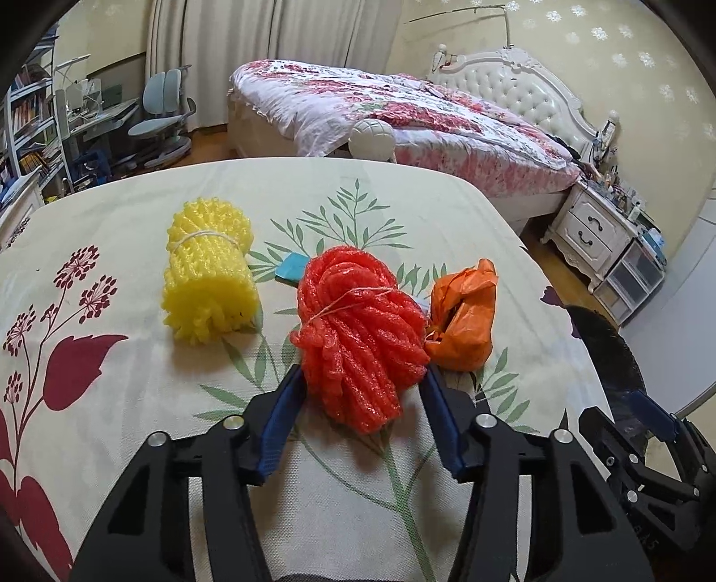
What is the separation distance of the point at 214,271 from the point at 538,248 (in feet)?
6.256

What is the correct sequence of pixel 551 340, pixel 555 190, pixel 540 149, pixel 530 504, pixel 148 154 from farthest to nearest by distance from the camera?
pixel 148 154 → pixel 555 190 → pixel 540 149 → pixel 551 340 → pixel 530 504

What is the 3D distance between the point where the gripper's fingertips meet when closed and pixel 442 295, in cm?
5.7

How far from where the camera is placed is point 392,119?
515mm

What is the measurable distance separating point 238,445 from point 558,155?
68.90 inches

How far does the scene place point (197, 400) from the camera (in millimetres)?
107

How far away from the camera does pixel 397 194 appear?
26.1cm

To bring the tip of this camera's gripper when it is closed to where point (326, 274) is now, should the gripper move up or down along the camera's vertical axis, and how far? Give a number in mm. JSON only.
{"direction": "up", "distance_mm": 45}

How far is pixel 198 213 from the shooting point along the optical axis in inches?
4.85

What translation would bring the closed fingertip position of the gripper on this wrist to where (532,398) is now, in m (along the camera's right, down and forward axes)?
(0.109, 0.026, 0.009)

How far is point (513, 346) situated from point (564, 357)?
0.195 ft

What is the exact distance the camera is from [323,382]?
9.9 centimetres

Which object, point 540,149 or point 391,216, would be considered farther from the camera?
point 540,149

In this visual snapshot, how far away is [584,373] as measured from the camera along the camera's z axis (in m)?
0.162

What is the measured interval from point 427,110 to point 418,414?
0.778 metres

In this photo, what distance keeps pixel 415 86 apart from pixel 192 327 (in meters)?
2.240

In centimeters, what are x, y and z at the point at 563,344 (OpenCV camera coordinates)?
(16.5, 3.5, 17.6)

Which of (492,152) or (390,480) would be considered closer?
(390,480)

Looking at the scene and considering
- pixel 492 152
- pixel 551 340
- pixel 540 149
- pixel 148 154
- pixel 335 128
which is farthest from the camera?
pixel 148 154

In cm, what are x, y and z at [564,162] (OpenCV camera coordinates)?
(114.8, -77.1, 106.7)

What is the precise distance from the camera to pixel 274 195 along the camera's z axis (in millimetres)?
224

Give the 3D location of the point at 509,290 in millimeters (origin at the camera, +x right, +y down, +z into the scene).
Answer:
(122, -8, 199)

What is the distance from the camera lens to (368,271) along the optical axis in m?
0.113

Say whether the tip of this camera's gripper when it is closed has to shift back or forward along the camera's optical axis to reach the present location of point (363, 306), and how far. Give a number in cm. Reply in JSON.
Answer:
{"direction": "back", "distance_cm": 2.5}

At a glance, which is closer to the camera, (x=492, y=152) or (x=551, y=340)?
(x=551, y=340)

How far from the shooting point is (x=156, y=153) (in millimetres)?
1495

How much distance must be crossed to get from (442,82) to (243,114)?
2.036 m
